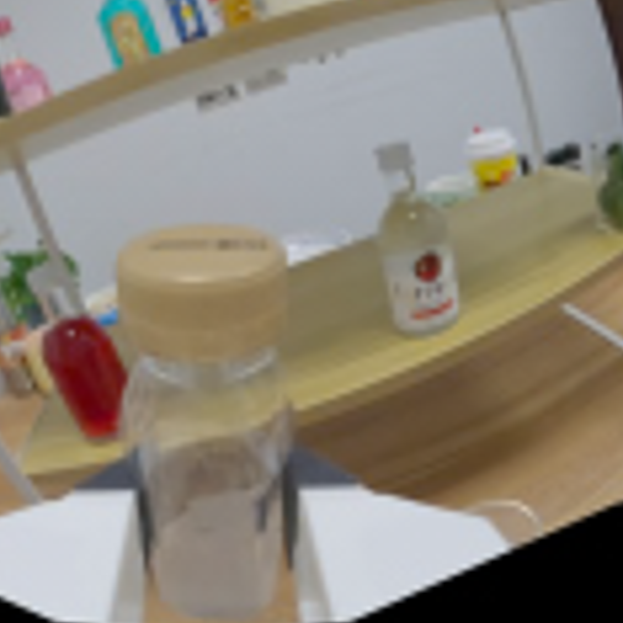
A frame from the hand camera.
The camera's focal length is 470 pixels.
Operator: how far away is the wooden counter at 513,327 from the camera in this shot
A) 50.6 cm
B) 23.7 cm
Robot: B
Operator: In this photo, does the red drink at 87,375 lie less than 11 cm from the point the shot was taken from?
A) Yes
B) No
Robot: B
Operator: What's the distance to the small red-labelled bottle at 417,274 from the camera position?
A) 5.6 cm
B) 22.9 cm
C) 46.3 cm
D) 11.3 cm
Robot: B
Operator: Range to the spot at pixel 561,338?
A) 22.7 cm
B) 85.7 cm
C) 44.1 cm
Robot: C
